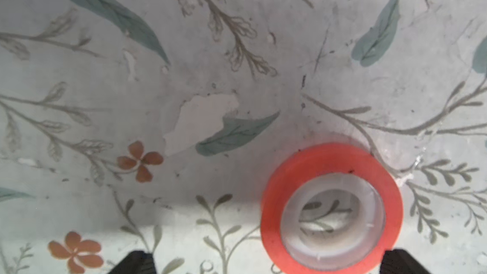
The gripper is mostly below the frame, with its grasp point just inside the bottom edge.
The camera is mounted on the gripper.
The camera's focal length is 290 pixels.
Fingers up or down in cam image for the red tape roll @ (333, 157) - up
the red tape roll forward separation from the jaw tips along the tool axis - 2.1 cm
